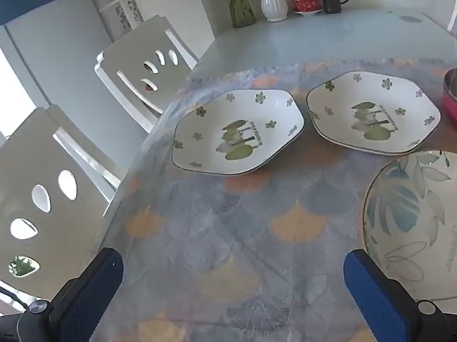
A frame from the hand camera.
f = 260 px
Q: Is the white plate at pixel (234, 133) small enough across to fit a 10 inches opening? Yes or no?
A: yes
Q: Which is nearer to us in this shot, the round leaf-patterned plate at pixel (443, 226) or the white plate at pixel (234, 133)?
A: round leaf-patterned plate
